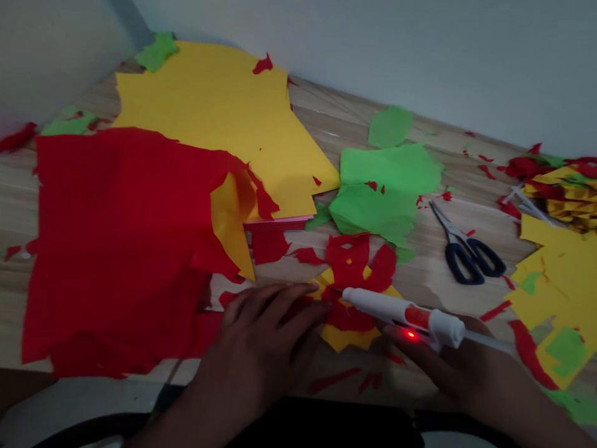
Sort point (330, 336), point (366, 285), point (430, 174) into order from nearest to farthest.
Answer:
point (330, 336) → point (366, 285) → point (430, 174)

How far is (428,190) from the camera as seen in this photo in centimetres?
29.0

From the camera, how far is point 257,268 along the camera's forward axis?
0.237m

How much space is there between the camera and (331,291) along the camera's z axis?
0.757 ft

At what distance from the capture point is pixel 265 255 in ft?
0.792

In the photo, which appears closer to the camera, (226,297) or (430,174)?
(226,297)

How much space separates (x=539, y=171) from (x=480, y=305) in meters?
0.371

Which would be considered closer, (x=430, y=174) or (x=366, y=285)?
(x=366, y=285)

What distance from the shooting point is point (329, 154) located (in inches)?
12.04

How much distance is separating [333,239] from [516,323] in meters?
0.301

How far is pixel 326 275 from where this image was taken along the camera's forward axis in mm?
238

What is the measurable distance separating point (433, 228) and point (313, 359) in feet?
0.887

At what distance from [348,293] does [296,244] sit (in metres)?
0.097

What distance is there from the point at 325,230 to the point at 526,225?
355 millimetres

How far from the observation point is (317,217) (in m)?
0.261

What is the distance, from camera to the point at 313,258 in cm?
24.5

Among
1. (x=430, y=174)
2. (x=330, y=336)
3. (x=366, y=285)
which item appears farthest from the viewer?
(x=430, y=174)

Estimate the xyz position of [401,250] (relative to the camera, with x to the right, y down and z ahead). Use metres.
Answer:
(0.140, 0.048, 0.251)

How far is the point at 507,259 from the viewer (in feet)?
0.899

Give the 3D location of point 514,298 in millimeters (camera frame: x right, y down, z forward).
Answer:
(314, 145, 253)

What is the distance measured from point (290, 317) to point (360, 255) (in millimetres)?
123

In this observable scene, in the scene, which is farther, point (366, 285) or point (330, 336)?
point (366, 285)

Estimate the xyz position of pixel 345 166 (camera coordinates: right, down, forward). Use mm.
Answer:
(68, -112, 275)
